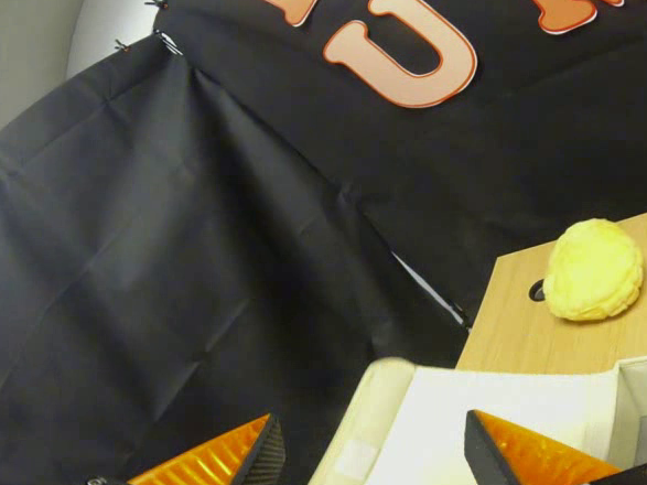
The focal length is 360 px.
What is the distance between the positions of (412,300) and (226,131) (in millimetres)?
802

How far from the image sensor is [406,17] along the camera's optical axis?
0.59 metres

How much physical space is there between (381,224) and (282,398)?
2.164 feet

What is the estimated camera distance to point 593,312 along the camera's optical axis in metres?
0.40

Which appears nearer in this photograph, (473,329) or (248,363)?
(473,329)

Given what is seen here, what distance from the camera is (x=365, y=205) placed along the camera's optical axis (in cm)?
109.5

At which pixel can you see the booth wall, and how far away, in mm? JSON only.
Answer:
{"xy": [119, 277], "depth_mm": 790}

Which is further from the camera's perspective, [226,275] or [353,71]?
[226,275]

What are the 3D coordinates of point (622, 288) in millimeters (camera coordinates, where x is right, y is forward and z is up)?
(401, 363, -63)

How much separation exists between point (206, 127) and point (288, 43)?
0.35m

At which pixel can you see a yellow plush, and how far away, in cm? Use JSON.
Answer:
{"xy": [593, 271], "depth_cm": 39.7}

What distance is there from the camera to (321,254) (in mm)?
985

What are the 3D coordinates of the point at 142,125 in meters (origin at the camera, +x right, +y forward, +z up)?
(-0.524, 0.894, 0.388)

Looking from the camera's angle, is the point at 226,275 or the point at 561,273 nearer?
the point at 561,273

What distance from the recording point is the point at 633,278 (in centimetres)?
35.6

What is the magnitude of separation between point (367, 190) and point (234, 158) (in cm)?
40.2

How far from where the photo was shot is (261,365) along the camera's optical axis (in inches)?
34.08

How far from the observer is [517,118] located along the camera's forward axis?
2.029 feet

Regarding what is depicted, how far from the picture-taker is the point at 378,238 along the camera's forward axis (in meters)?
1.07
